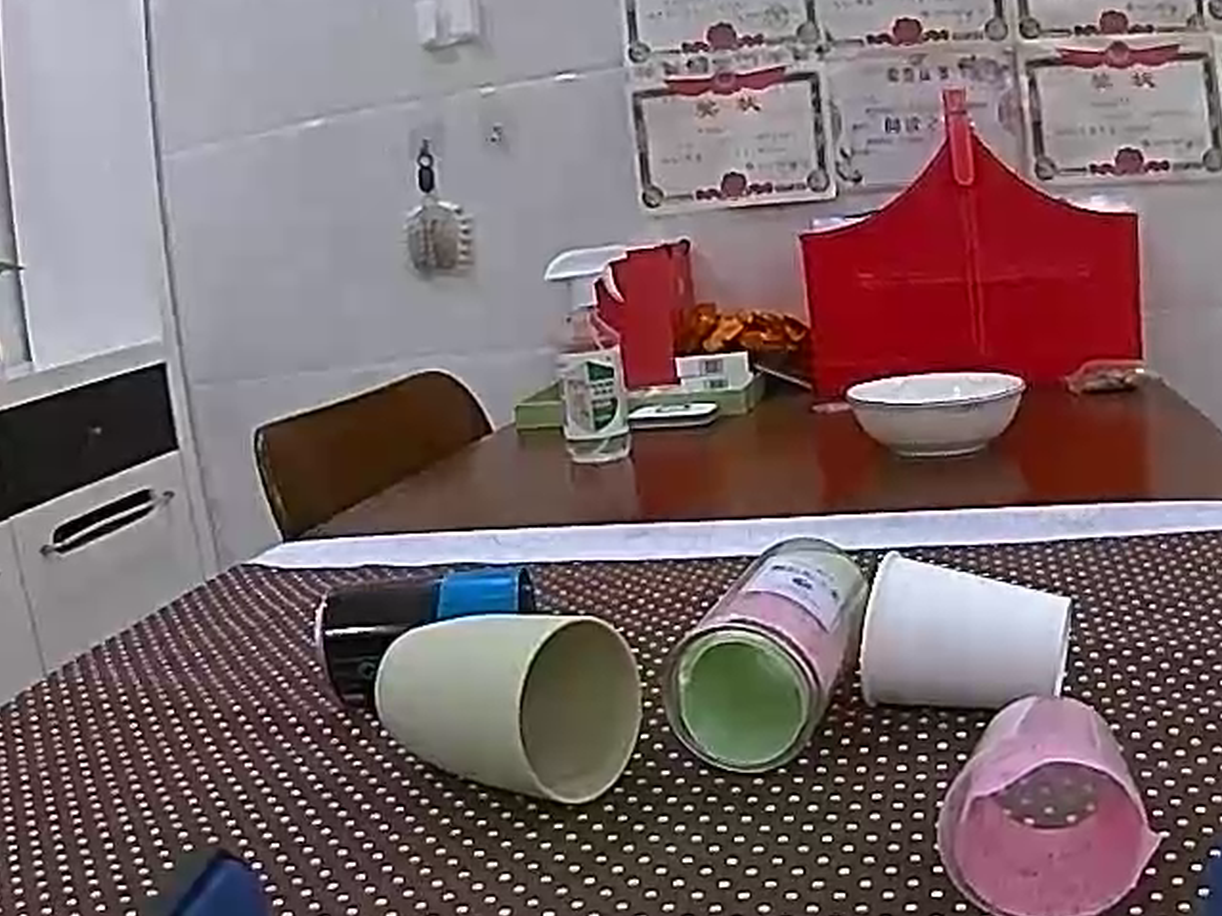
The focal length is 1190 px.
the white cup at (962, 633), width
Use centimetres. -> Something like 6.0 cm.
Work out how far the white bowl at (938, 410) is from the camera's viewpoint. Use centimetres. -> Close to 104.4 cm.
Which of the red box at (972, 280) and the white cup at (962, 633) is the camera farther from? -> It's the red box.
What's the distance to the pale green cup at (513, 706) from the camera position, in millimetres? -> It's about 457 mm away.
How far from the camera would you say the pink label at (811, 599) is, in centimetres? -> That's 53.4 cm.
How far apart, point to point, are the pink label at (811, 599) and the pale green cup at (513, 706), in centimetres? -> roughly 14.9 cm
